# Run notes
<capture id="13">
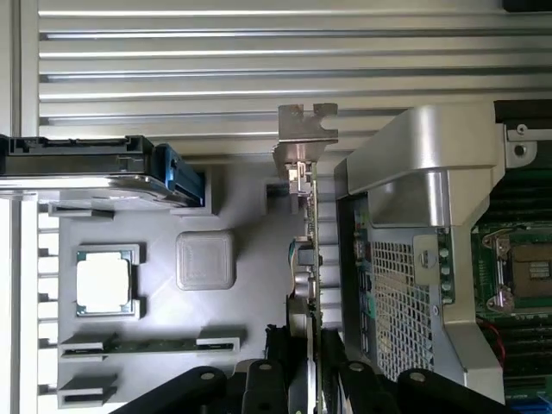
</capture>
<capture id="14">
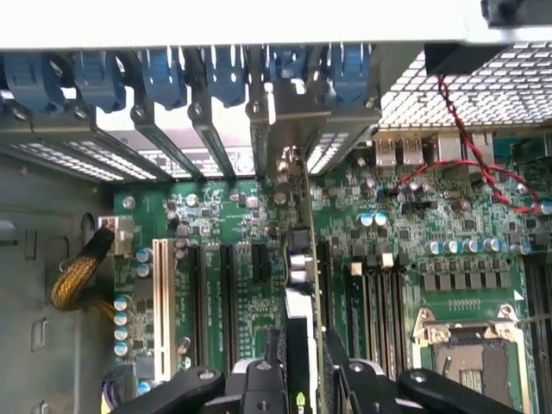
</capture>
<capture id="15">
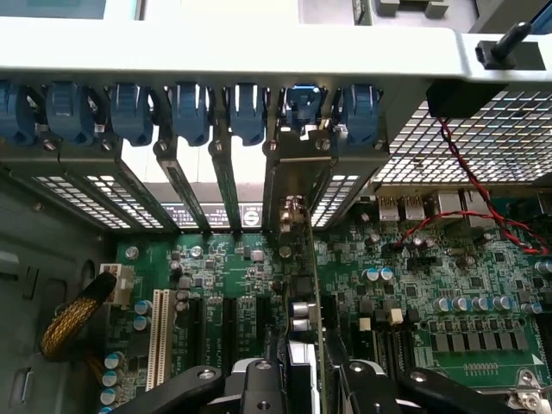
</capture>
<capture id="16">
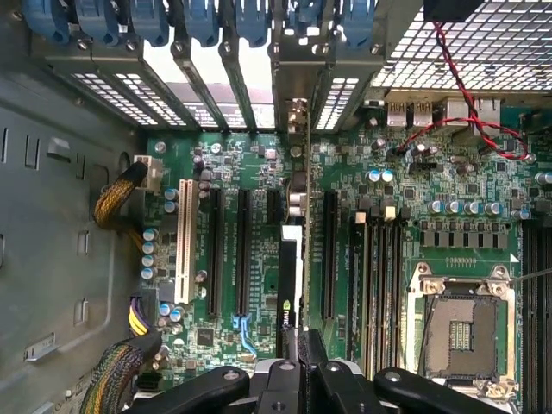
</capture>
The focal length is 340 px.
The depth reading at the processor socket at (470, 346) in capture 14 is 8.7 inches.
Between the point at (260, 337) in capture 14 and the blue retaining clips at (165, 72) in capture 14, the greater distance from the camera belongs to the point at (260, 337) in capture 14.
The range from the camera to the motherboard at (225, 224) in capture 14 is 8.9 inches.
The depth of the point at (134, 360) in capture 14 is 8.4 inches.
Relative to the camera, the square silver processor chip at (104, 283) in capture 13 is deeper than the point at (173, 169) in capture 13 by 3.9 inches.
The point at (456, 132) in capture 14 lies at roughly 8.1 inches from the camera.
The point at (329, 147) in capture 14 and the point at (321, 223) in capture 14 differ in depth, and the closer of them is the point at (329, 147) in capture 14.
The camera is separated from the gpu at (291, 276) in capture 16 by 7.1 inches.
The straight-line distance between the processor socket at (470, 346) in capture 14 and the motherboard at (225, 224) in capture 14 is 7.1 inches.
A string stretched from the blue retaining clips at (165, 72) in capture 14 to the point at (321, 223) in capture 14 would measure 5.8 inches.
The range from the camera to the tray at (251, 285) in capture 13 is 12.0 inches.
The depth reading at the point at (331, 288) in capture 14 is 8.7 inches.
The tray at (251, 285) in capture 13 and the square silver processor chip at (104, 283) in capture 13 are 4.9 inches apart.
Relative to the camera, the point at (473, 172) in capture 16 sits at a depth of 9.6 inches.
